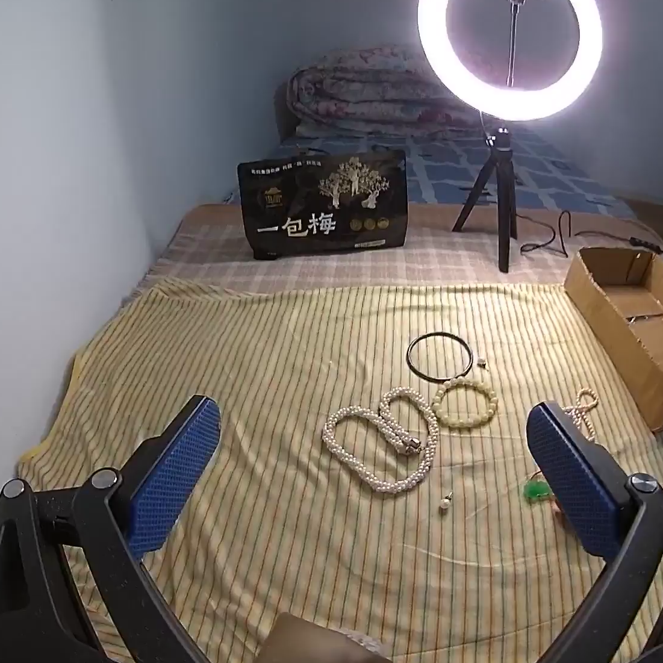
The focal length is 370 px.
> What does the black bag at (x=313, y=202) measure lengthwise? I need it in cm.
23.5 centimeters
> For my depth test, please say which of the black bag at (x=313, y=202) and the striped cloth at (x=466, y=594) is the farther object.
The black bag
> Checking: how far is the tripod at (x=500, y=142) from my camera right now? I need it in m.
0.465 meters
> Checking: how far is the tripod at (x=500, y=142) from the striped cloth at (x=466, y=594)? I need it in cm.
51.8 centimeters
